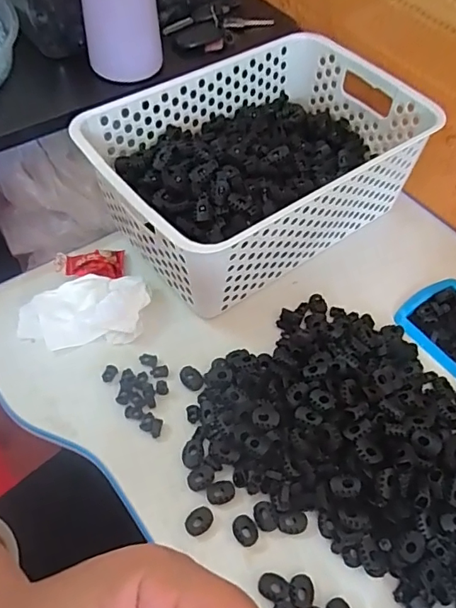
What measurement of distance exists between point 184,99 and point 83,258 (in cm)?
19.5

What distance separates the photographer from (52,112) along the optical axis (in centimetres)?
51.1

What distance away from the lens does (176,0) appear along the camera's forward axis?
23.90 inches

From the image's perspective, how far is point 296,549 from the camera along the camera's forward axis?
1.156 ft

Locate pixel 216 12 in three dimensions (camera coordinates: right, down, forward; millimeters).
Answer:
(-13, -331, 615)

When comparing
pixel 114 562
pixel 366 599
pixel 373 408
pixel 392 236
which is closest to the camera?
pixel 114 562

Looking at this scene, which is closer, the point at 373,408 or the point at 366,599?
the point at 366,599

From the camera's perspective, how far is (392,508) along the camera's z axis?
1.118ft

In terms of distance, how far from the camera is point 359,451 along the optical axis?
349 millimetres

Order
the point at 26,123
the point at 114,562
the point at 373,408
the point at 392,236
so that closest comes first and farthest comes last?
the point at 114,562 → the point at 373,408 → the point at 26,123 → the point at 392,236

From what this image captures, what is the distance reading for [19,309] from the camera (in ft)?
1.563

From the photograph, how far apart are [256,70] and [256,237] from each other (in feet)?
0.868

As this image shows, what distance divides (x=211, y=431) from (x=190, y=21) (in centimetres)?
47.4

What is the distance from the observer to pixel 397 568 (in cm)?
33.9

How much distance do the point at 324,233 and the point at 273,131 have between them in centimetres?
15.2

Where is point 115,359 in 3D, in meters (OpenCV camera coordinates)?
(-0.100, 0.051, 0.450)

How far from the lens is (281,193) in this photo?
1.551 ft

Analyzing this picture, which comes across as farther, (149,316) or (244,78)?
(244,78)

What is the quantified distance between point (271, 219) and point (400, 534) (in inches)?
10.06

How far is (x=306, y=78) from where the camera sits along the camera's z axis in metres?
0.620

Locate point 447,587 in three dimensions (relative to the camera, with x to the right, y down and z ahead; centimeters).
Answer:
(15.4, 19.8, 33.1)

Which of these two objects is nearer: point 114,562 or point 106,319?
point 114,562

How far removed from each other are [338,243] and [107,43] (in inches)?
11.98
